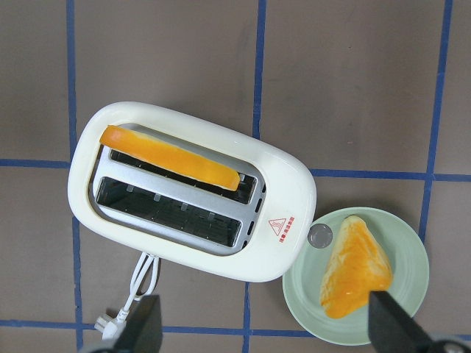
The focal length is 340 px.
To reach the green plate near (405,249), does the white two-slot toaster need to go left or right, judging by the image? right
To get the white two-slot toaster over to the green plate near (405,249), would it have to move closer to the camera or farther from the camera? farther
